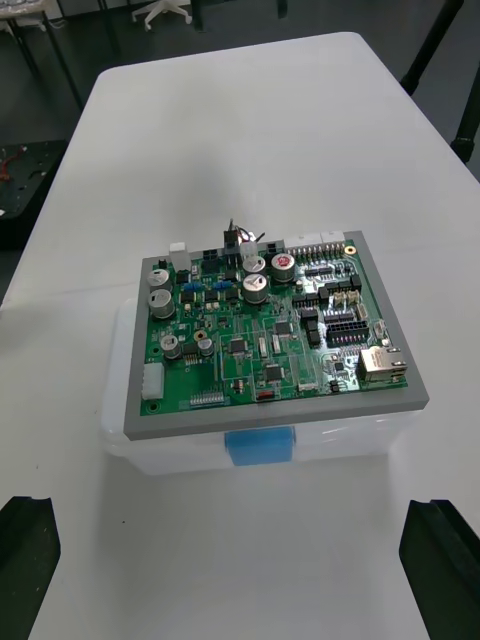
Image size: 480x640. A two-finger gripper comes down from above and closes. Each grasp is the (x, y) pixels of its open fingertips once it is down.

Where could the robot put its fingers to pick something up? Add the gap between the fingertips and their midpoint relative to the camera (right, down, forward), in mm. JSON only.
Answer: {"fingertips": [[129, 385], [180, 381]], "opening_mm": 35, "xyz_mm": [-54, 42, 264]}

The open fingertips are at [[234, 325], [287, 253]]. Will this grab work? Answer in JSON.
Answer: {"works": false, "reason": "blocked"}

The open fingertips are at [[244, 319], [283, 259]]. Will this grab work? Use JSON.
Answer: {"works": false, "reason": "blocked"}

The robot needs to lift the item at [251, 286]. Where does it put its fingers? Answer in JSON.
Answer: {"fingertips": [[218, 292], [291, 292]]}

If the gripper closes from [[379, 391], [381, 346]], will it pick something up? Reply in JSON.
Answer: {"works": true}

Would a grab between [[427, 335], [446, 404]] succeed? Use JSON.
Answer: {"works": false, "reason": "misses"}

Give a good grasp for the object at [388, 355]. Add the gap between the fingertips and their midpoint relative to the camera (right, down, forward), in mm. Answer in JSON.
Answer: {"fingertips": [[373, 341], [387, 395]], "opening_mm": 40, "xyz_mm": [93, 30, 252]}

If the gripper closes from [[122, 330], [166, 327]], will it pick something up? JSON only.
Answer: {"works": false, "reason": "slips"}

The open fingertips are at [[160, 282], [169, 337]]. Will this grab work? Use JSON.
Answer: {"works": false, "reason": "blocked"}

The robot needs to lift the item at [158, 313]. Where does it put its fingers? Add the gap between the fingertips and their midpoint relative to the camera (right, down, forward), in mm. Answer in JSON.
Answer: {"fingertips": [[142, 315], [184, 300]], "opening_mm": 34, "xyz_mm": [-54, -10, 301]}

